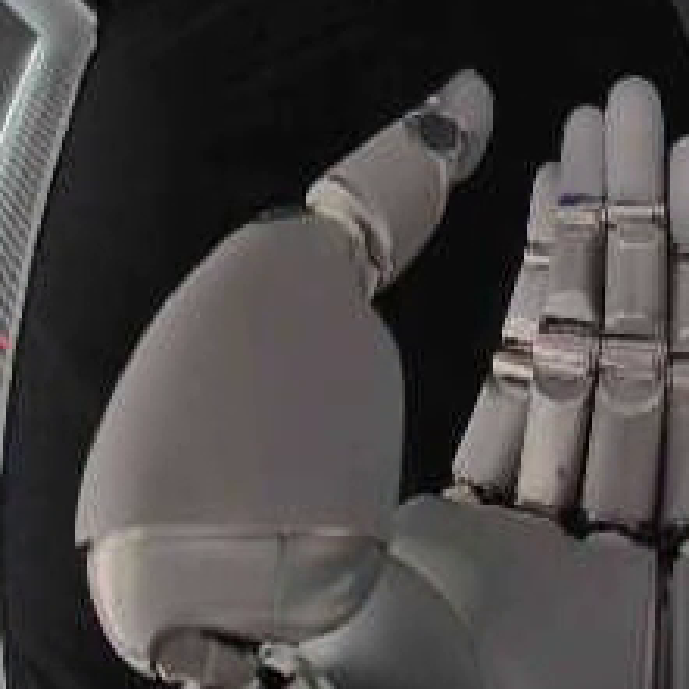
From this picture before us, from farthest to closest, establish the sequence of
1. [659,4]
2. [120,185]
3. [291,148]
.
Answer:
[120,185], [291,148], [659,4]

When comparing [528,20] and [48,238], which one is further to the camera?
[48,238]

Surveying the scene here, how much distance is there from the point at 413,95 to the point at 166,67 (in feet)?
2.667

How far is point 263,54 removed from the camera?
35.85 inches

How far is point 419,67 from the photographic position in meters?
0.712

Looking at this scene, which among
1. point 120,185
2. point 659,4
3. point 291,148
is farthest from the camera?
point 120,185

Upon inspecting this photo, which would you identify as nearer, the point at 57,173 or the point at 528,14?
the point at 528,14

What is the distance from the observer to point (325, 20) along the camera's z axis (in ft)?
2.763

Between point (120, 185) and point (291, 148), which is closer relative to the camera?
point (291, 148)

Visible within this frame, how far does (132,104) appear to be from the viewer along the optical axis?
114.0 cm

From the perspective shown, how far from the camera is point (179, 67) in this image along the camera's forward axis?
1.063 metres

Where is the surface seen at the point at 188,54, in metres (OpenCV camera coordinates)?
(-0.467, -0.627, 1.060)

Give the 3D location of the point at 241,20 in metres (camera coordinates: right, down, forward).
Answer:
(-0.298, -0.664, 0.981)

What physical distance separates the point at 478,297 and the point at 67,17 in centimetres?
179.7

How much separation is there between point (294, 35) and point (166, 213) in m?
0.443

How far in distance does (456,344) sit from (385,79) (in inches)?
17.11

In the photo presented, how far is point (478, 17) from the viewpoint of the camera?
673 mm

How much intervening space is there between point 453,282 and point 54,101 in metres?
1.554

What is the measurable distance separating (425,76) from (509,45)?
6.42 inches

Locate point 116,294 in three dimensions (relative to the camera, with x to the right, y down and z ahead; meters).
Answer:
(-0.563, -0.079, 0.987)

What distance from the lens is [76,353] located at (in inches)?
40.58

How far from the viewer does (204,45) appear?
103.3 cm

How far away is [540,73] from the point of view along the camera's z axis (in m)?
0.604
